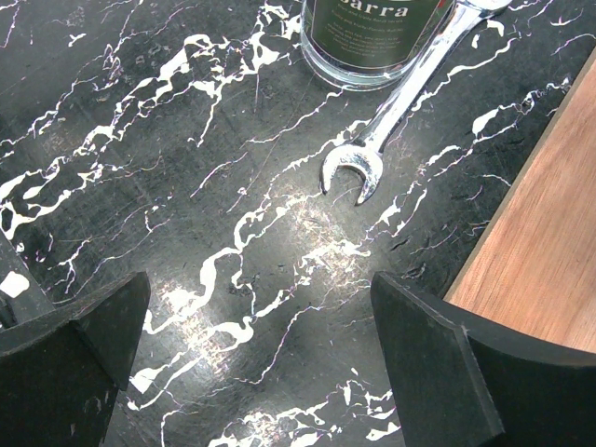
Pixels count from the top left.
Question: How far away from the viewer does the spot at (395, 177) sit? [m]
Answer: 0.306 m

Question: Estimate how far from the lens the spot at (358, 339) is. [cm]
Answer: 29.0 cm

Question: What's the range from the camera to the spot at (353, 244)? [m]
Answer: 0.298 m

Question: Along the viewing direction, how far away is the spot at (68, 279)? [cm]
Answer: 28.4 cm

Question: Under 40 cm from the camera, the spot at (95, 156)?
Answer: Yes

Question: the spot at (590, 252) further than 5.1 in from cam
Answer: Yes

